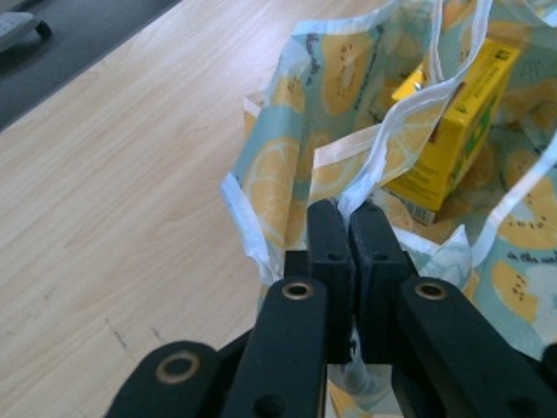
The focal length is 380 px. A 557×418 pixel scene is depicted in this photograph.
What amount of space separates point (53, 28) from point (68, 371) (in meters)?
1.755

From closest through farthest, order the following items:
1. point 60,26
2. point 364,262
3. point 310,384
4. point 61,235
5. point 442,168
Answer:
point 310,384 < point 364,262 < point 442,168 < point 61,235 < point 60,26

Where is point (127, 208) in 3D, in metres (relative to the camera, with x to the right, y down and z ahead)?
(-0.126, -0.001, 0.326)

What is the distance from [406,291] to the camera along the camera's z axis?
0.226ft

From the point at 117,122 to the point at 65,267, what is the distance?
0.494 feet

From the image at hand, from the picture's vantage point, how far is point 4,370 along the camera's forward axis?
0.907 feet

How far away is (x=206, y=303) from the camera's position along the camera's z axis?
0.883ft

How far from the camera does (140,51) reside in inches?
17.13

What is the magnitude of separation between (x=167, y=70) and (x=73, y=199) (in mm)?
165

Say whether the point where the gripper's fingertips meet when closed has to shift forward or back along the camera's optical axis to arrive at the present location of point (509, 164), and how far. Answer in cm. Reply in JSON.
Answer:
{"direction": "forward", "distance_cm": 13.1}

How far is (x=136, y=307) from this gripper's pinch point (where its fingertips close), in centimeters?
21.4

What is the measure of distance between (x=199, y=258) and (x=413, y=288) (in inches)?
9.25

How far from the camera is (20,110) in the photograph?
1372 mm

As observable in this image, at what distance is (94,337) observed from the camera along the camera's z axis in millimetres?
274

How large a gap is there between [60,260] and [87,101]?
18.1 centimetres

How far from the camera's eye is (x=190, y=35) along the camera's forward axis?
431 millimetres

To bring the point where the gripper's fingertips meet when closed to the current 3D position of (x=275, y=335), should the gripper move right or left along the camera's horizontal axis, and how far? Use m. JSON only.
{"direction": "left", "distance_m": 0.017}

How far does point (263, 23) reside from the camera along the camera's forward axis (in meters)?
0.416

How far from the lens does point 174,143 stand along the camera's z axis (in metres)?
0.352

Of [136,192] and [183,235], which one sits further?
[136,192]

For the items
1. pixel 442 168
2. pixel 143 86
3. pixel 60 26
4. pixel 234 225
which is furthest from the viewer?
pixel 60 26

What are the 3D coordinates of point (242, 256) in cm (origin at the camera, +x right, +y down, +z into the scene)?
(-2.6, 3.5, 28.1)

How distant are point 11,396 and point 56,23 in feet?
5.804

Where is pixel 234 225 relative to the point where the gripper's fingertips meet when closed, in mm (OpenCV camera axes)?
(-51, 5, 183)

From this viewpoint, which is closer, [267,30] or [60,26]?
[267,30]

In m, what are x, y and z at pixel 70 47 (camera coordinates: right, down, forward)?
(-0.799, -0.621, 1.503)

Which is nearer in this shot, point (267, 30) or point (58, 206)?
point (58, 206)
